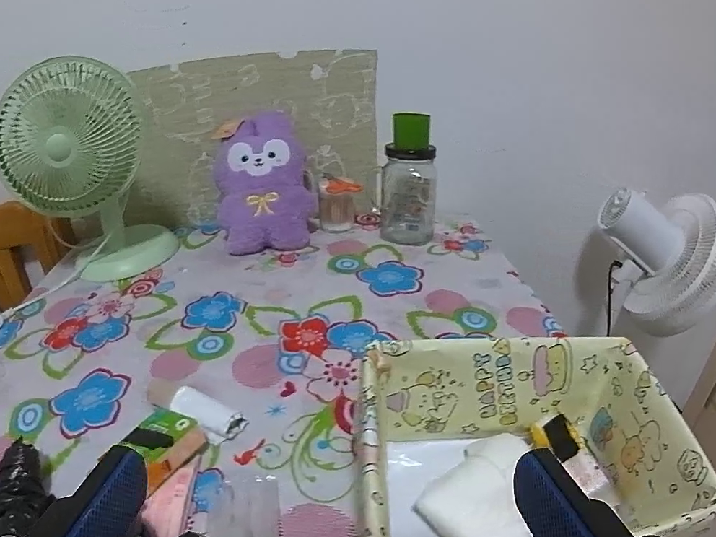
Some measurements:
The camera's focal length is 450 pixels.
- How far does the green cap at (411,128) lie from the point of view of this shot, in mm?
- 552mm.
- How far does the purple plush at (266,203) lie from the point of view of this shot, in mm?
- 598mm.
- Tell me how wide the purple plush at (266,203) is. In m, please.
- 0.126m.
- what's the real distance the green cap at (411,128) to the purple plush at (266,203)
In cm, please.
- 22.3cm.
